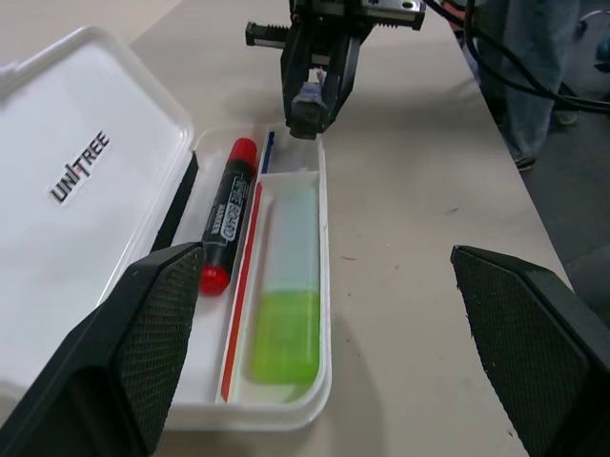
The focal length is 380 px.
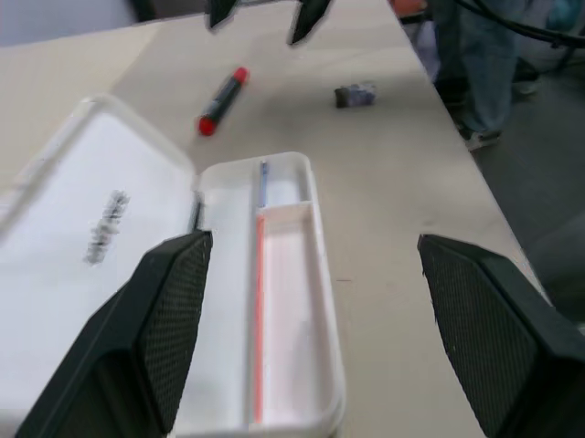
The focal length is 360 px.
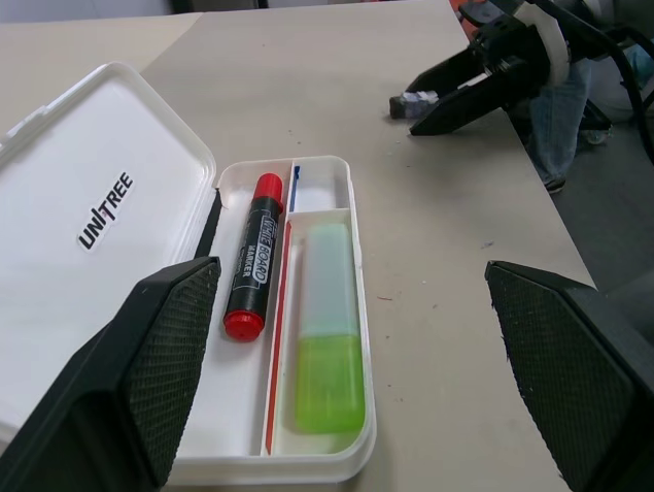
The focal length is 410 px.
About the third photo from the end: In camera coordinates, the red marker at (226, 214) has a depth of 20 cm.
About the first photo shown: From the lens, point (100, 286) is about 16 cm away.
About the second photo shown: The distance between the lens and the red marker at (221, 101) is 37 cm.
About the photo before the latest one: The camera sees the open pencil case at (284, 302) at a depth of 20 cm.
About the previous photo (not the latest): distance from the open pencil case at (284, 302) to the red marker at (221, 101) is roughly 25 cm
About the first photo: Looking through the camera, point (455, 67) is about 34 cm away.
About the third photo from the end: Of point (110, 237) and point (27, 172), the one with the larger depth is point (110, 237).
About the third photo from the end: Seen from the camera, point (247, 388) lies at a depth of 14 cm.
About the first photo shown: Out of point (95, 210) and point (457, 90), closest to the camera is point (95, 210).
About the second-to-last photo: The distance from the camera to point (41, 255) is 15 cm.
